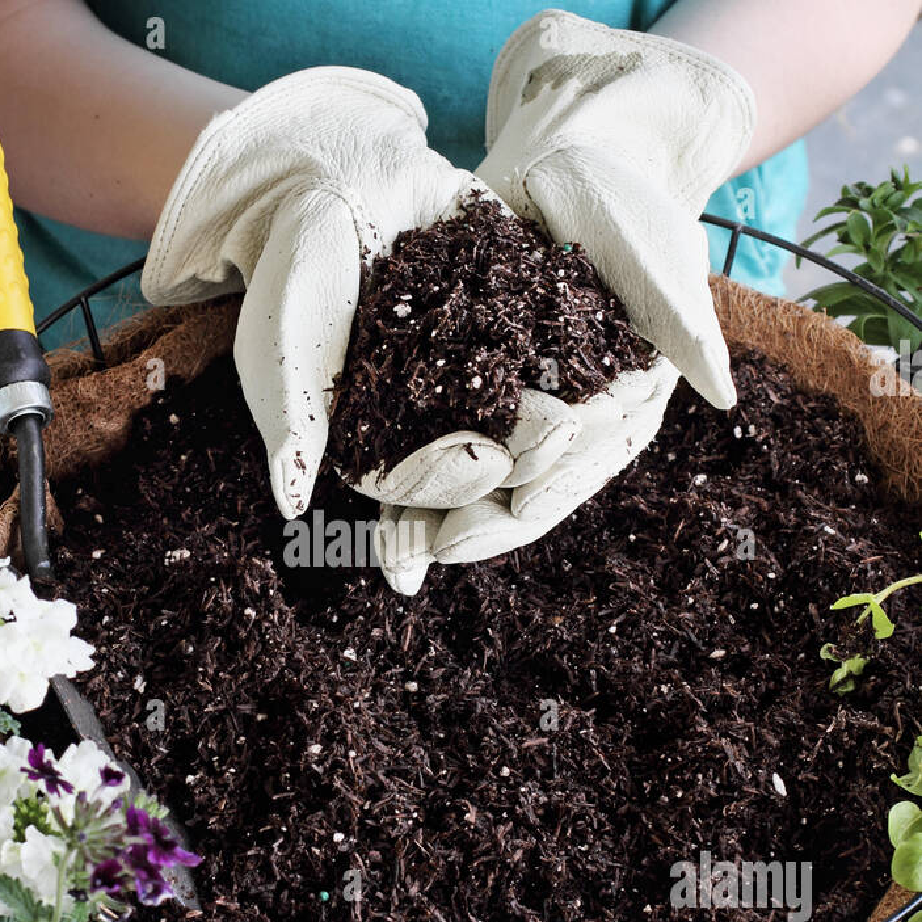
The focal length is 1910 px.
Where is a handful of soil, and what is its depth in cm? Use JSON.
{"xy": [472, 336], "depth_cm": 63.4}
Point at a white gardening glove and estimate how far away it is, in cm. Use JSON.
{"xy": [636, 230], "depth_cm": 66.1}
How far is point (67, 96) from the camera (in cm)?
75.2
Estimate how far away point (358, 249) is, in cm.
66.3
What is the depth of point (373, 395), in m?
0.65
